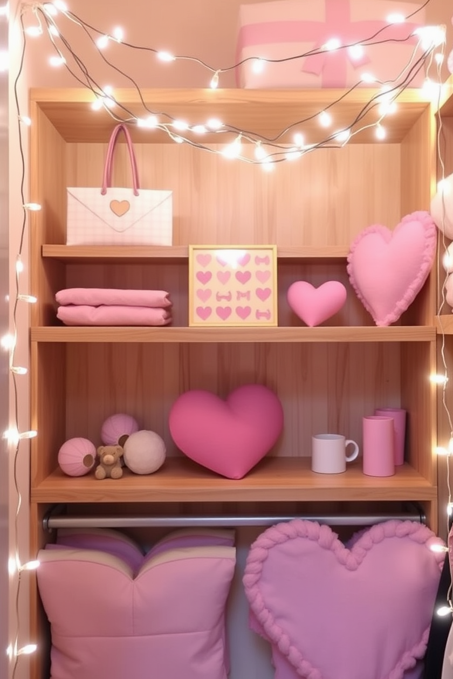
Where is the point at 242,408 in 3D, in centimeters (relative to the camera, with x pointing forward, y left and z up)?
(179, -5, -19)

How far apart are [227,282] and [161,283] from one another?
33 centimetres

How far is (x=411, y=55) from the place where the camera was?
1.64 meters

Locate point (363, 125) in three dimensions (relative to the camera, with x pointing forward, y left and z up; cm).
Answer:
(180, -38, 60)

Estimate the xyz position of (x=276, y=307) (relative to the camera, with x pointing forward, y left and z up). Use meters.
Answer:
(1.70, -0.13, 0.09)

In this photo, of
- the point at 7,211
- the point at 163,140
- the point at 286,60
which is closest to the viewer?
the point at 7,211

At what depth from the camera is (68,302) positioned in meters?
1.69

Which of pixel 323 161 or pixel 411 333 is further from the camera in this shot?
pixel 323 161

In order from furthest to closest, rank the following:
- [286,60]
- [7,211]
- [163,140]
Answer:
[163,140] → [286,60] → [7,211]

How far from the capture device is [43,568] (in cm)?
167

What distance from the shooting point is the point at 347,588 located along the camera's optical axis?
163 cm

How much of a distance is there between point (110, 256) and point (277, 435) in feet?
2.20

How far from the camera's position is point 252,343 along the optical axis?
197 centimetres

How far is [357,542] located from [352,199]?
987mm

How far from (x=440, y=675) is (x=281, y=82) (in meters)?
1.50

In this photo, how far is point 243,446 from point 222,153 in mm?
822

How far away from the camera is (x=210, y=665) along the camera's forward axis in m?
1.69

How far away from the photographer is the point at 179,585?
1.67 metres

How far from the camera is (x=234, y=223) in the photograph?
1.96 m

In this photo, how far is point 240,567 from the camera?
1.95 metres

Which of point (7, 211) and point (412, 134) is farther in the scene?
point (412, 134)

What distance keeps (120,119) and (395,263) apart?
82cm
